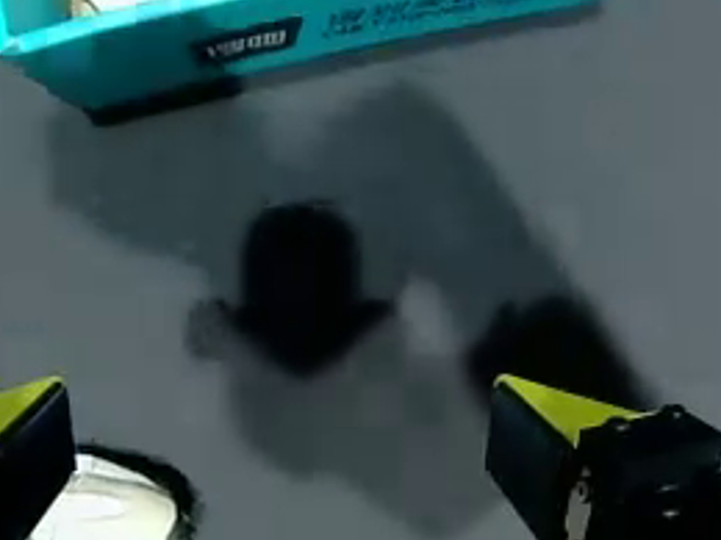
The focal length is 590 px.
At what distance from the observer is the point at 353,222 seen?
14.48 inches

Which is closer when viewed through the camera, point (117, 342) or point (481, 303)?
point (117, 342)

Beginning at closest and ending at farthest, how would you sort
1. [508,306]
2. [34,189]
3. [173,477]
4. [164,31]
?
[164,31] → [34,189] → [173,477] → [508,306]

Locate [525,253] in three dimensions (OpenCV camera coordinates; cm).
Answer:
(11.3, -0.9, 39.3)

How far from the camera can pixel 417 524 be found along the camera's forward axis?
1.299 feet

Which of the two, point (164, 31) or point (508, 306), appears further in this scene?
point (508, 306)

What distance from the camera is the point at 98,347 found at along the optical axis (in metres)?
0.343

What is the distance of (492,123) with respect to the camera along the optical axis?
0.381 meters

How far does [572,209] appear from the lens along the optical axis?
39.8 centimetres

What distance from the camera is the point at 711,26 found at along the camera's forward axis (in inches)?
16.50

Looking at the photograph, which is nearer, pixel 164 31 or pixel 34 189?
pixel 164 31

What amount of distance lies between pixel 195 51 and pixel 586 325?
32.2 centimetres

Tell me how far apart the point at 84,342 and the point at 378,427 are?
0.197 meters

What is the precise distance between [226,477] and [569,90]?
356mm

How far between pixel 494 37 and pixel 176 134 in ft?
0.737

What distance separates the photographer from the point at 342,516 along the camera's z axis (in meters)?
0.384

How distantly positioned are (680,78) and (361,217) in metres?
0.292

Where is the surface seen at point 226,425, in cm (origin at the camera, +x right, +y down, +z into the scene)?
(-8.3, 10.1, 36.3)

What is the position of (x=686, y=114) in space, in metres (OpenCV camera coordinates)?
(0.270, -0.114, 0.416)

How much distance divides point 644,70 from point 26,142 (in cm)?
45.1

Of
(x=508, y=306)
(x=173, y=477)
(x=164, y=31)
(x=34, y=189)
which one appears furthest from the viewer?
(x=508, y=306)

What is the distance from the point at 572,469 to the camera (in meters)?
0.087

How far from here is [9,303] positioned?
32.9 centimetres
